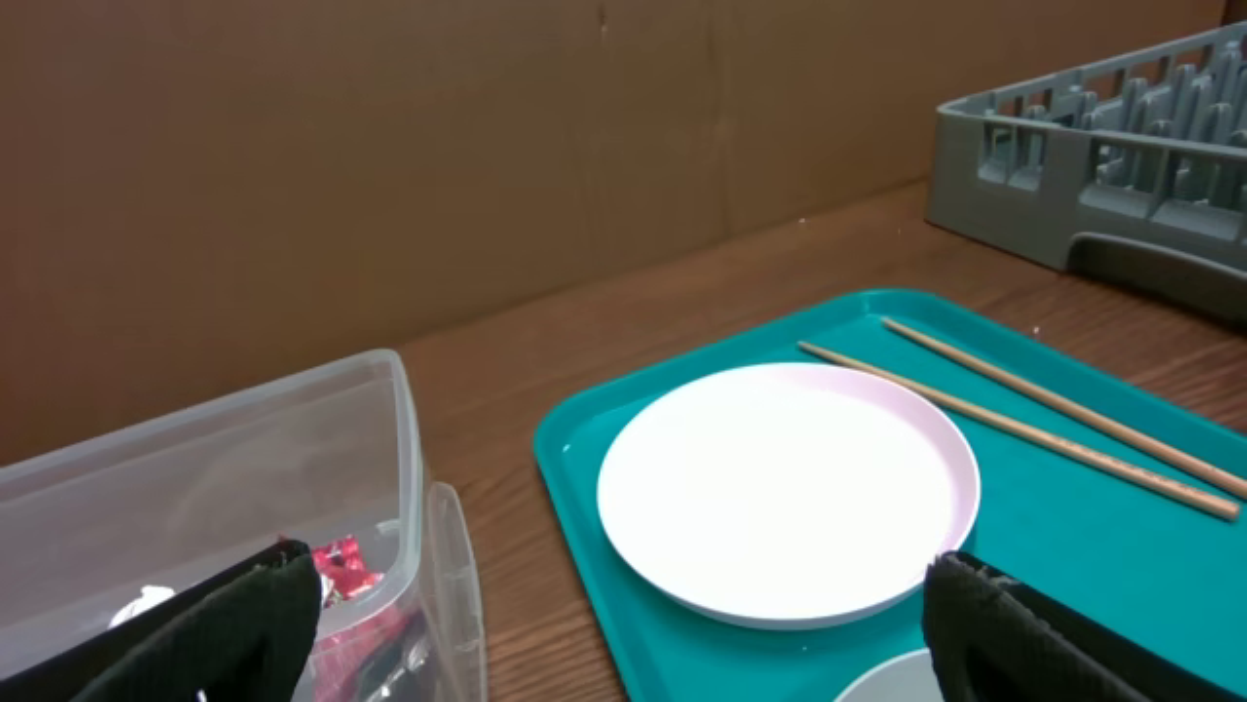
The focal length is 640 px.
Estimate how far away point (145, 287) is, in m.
0.514
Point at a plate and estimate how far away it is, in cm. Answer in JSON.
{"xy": [790, 476], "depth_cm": 33.8}
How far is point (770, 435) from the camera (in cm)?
37.1
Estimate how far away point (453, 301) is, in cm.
60.0
